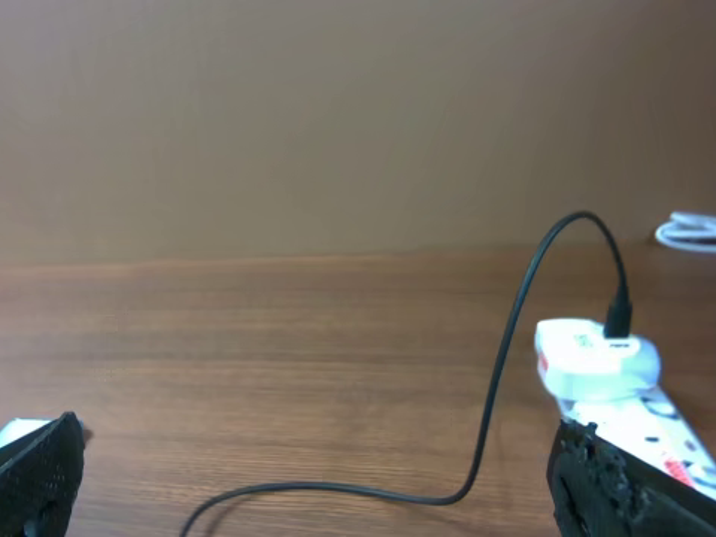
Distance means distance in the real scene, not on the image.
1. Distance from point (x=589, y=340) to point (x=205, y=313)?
37.2 centimeters
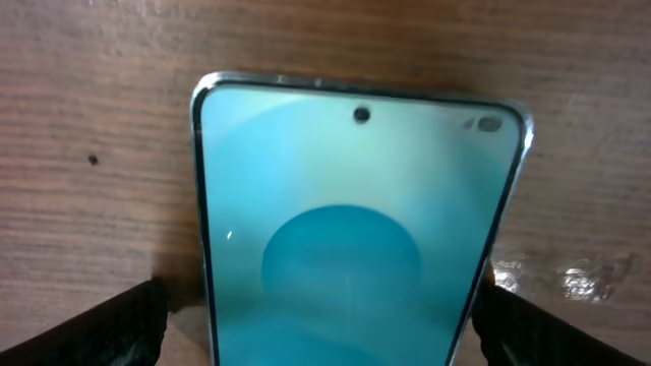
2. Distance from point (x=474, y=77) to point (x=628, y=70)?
3.4 centimeters
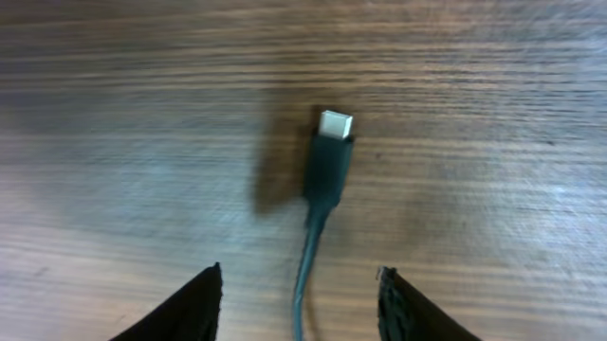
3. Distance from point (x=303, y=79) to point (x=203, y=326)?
7.0 centimeters
